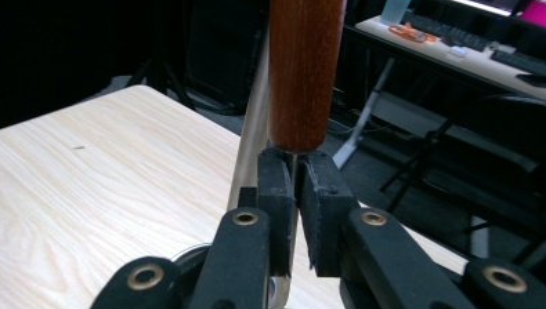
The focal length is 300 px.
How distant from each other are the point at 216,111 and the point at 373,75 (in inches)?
39.47

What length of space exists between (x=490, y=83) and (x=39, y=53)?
1508mm

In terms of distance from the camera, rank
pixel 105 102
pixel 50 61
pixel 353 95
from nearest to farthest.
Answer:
pixel 105 102, pixel 50 61, pixel 353 95

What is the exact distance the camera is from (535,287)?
0.179 ft

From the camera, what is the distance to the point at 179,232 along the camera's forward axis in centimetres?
38.9

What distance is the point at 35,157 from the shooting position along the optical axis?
0.43 metres

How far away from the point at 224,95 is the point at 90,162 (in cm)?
145.1

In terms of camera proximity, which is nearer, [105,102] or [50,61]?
[105,102]

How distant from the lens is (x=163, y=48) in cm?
140.7

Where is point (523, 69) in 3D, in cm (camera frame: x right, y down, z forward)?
(90.7, -30.9, 110.6)

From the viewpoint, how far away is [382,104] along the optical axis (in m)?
1.67

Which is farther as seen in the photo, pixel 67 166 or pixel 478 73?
pixel 478 73

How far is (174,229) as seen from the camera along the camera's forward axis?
39.1 centimetres

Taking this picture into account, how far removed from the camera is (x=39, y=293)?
0.30 meters

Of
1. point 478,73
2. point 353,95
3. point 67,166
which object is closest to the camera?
point 67,166

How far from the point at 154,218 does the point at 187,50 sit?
5.116 feet

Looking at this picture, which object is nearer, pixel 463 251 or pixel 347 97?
pixel 463 251

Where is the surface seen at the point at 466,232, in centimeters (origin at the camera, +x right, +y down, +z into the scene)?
(98.6, 39.8, 155.1)

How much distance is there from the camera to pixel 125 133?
515mm

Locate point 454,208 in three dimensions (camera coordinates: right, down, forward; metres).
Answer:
(1.004, 0.303, 1.688)

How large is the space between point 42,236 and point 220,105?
5.247 ft

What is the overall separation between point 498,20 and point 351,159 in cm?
93.6

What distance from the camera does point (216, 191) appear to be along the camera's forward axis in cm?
46.2
